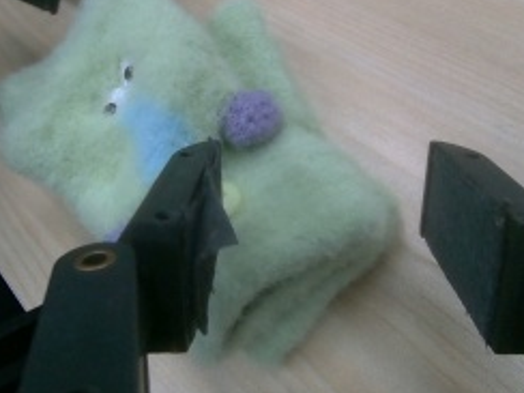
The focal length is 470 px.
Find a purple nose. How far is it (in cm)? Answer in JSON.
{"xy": [252, 121], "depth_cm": 12.5}
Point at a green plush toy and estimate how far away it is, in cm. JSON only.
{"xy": [149, 84], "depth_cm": 12.8}
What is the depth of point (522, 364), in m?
0.11
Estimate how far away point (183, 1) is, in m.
0.21
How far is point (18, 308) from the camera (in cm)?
24.5
